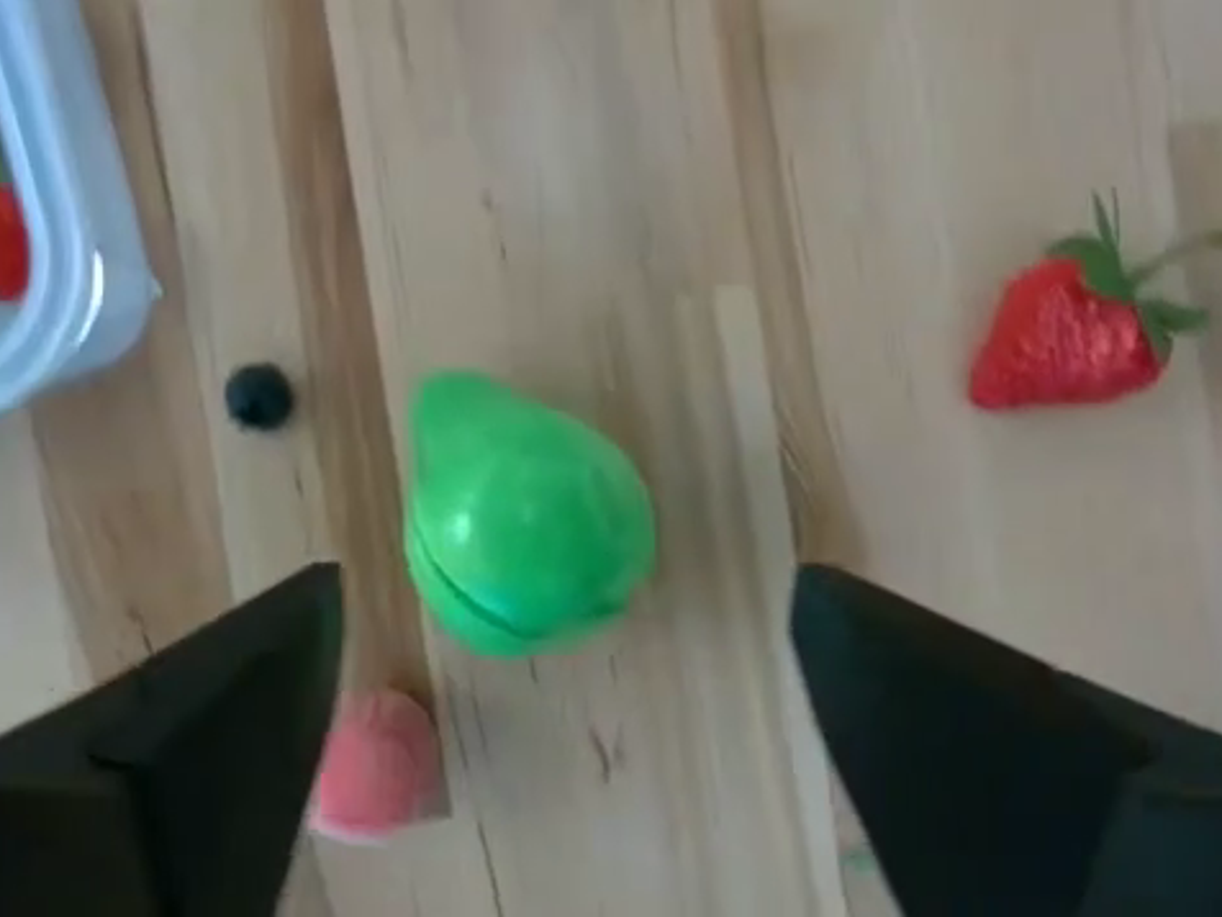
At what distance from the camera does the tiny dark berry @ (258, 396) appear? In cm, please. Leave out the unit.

19

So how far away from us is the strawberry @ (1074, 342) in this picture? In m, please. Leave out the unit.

0.17

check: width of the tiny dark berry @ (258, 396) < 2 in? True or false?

true

